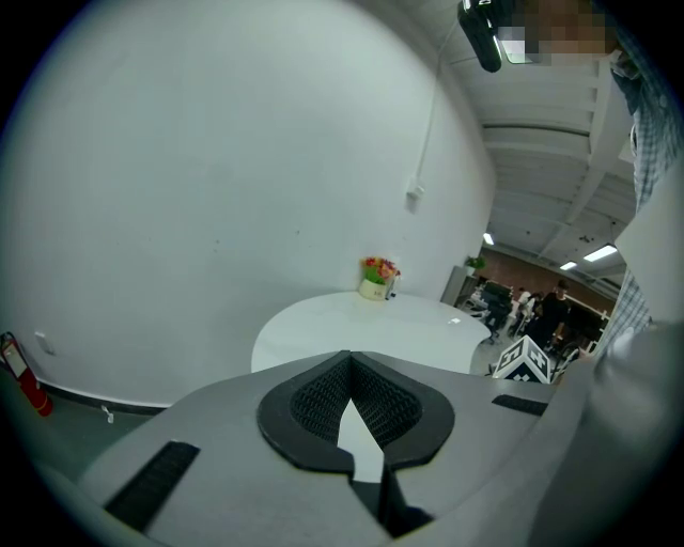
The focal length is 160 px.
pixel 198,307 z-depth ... 414 millimeters
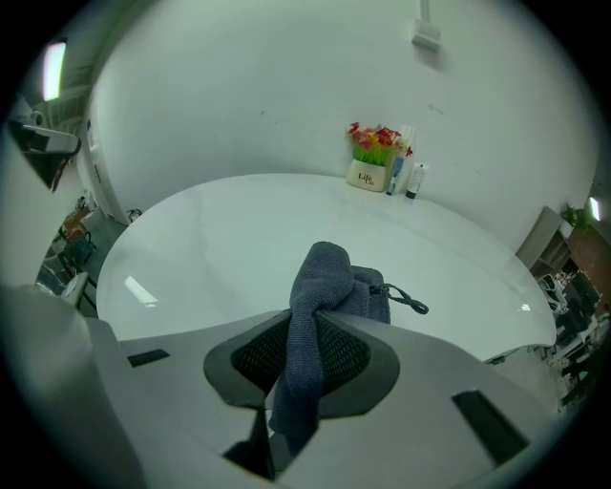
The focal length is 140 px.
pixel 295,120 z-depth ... 406 millimeters
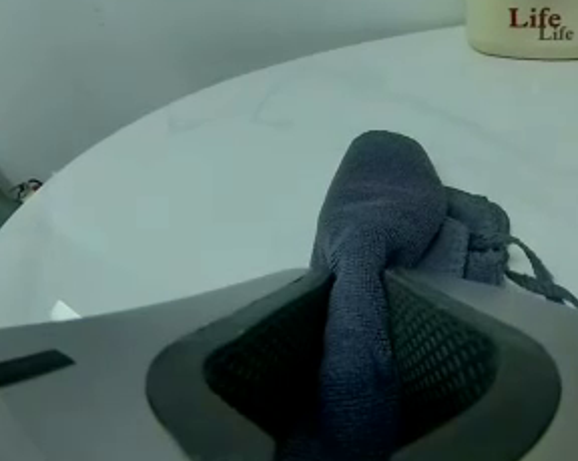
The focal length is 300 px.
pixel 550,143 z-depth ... 124 millimeters
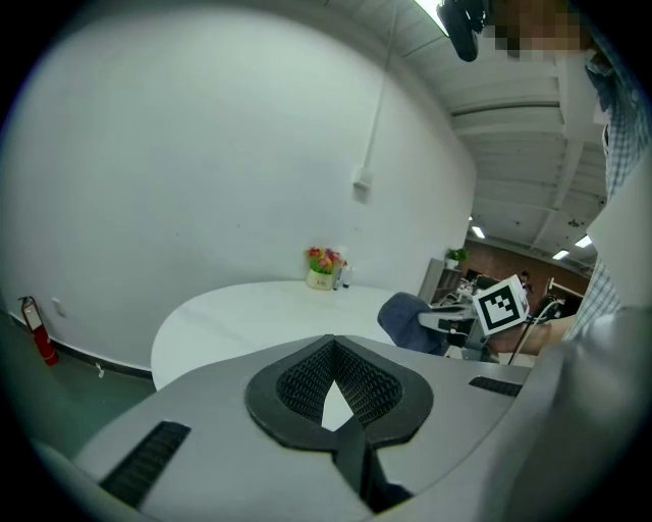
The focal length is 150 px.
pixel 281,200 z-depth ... 615 millimeters
